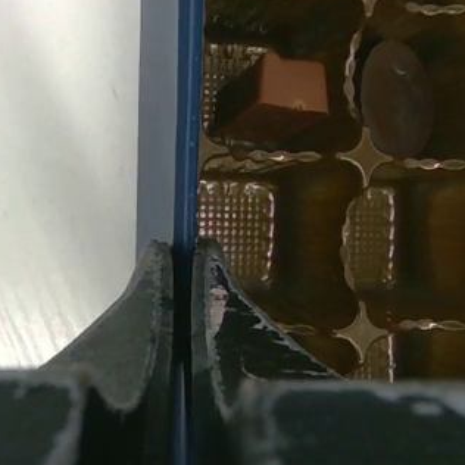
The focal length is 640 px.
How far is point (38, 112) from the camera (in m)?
0.242
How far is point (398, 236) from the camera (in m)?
0.200
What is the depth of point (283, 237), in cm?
19.2
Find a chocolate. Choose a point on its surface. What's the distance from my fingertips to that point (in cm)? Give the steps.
Where the fingertips would meet: at (187, 254), depth ≈ 14.9 cm
Chocolate: at (395, 87), depth ≈ 18.8 cm
Ahead = object depth - fingertip depth = 18.8 - 14.9 = 3.9 cm
Right of the fingertips ≈ 6.1 cm
Down from the fingertips ≈ -4.4 cm
Straight-line distance = sqrt(ahead^2 + right^2 + down^2) = sqrt(3.9^2 + 6.1^2 + (-4.4)^2) = 8.5 cm
